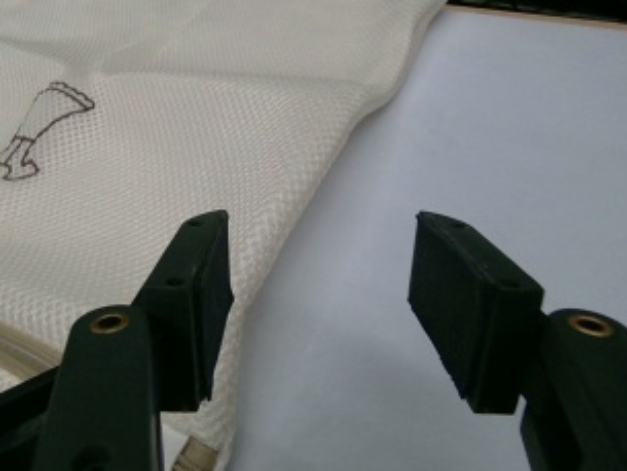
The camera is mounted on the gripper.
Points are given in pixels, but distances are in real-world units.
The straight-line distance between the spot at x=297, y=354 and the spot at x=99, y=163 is 15 cm.
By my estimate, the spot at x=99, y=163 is 24 cm from the camera.
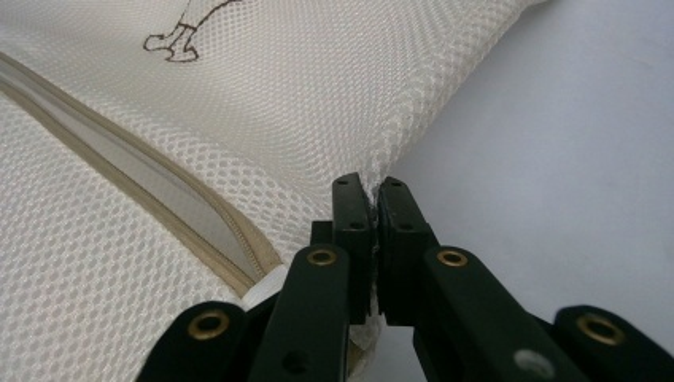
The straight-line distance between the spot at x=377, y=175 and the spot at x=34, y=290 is 11 cm.
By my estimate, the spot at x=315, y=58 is 17 cm from the camera.
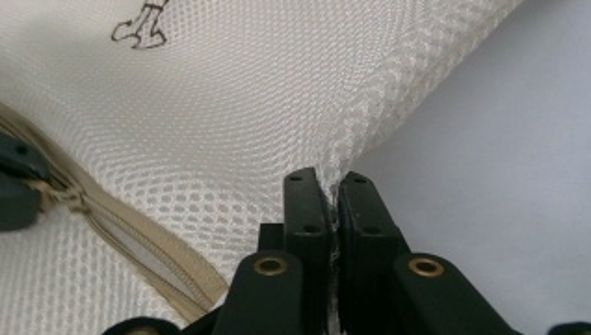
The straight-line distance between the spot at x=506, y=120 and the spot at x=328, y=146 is 8 cm.
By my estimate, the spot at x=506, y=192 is 14 cm from the camera.
